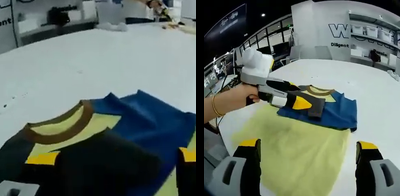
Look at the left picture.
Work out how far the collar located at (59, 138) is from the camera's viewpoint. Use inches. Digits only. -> 8.7
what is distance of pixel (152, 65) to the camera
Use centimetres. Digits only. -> 42.3
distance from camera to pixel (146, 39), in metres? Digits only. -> 0.697
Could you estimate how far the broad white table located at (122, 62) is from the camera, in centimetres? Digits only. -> 44.6
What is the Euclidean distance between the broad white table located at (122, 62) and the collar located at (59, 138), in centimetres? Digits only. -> 31.7
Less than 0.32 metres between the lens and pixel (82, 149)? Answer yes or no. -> Yes.
